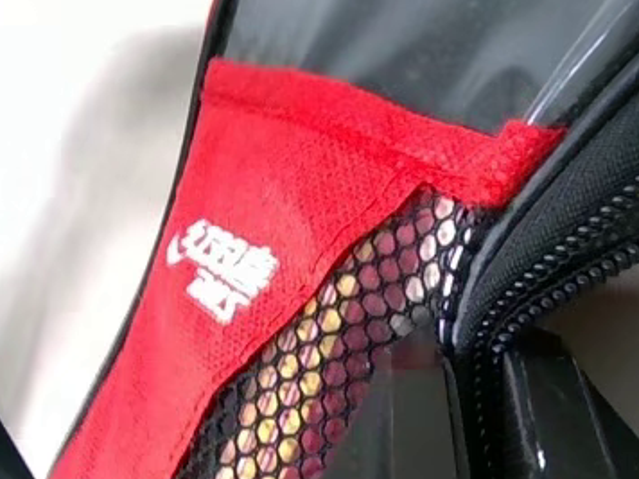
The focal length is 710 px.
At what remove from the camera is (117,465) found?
0.145 meters

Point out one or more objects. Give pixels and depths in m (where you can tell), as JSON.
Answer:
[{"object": "zip", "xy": [489, 323], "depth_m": 0.080}, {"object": "mesh", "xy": [253, 470]}]

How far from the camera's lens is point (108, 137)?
260 millimetres

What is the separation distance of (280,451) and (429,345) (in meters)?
0.034

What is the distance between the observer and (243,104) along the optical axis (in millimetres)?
146

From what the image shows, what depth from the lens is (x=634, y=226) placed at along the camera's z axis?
0.073 meters

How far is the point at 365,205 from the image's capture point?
106 mm

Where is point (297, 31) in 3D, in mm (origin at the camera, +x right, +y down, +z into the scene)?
(-4, -41, 143)

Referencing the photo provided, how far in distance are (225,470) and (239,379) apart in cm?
1.5

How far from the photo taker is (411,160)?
0.334 ft

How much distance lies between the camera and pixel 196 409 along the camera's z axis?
0.124 metres

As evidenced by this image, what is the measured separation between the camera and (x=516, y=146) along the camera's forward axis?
0.083 metres

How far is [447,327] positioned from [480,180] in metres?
0.019

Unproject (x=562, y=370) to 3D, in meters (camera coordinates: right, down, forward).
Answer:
(0.026, 0.014, 0.074)

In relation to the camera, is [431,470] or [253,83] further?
[253,83]

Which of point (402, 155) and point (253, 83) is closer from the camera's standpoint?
point (402, 155)

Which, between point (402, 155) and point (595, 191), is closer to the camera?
point (595, 191)
